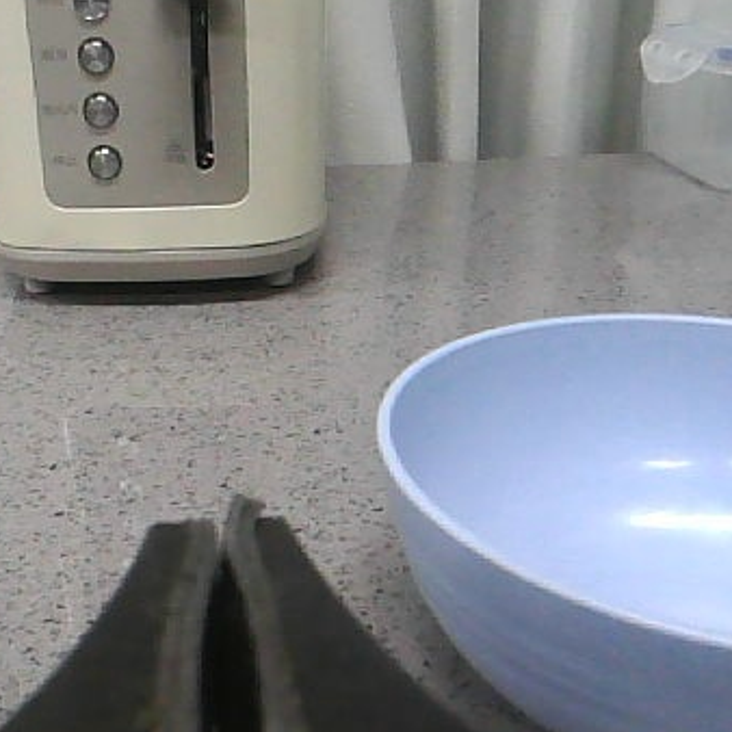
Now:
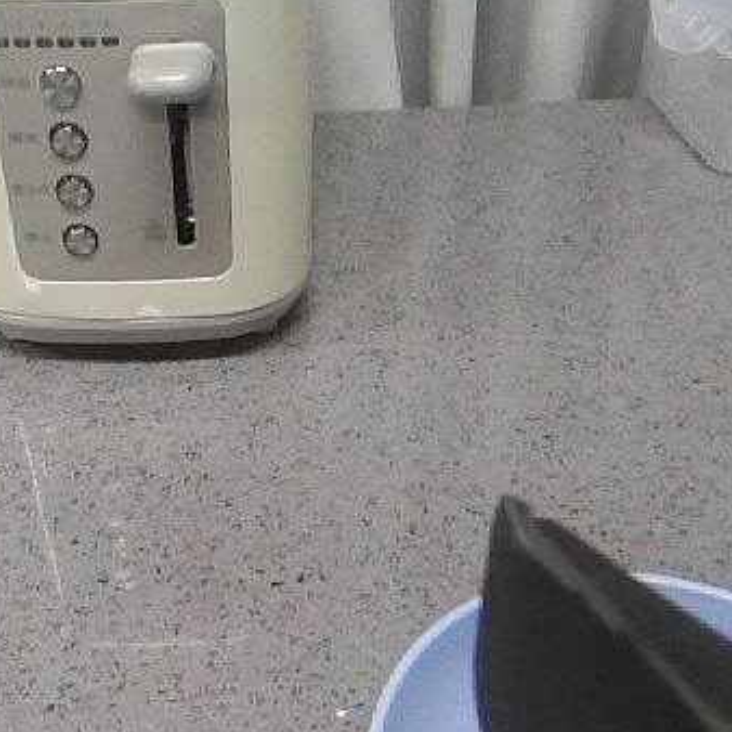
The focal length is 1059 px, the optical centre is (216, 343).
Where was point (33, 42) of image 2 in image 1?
out of view
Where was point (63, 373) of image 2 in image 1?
[83, 312]
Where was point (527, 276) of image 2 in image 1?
[538, 251]
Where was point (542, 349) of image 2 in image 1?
[555, 292]
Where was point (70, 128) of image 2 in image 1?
[98, 44]
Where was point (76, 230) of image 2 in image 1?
[101, 152]
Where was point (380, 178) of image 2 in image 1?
[392, 200]
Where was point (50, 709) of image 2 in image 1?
[58, 515]
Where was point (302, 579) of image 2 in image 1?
[318, 431]
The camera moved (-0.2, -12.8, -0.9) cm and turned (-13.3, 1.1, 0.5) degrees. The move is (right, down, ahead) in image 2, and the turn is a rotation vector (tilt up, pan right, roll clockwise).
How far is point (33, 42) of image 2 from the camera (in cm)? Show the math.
Match in image 1: out of view, so can't triangulate
Estimated depth ≈ 35.9 cm
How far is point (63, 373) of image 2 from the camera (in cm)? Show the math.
Match in image 1: (83, 312)
Lens distortion: small
With the camera's turn undone = (83, 312) rotated by (13.3, -1.1, -0.5) degrees = (56, 61)
Parallax in y = 61 - 373 = -312 px
Pixels from centre = 61 - 343 = -282 px
Depth = (focal length * move down - pixels from centre * move ahead) / parallax = (1059 * (-12.8) - (-282) * (-0.9)) / (-312) = (-13555.2 - 253.8) / (-312) = -13809 / (-312) = 44.3 cm
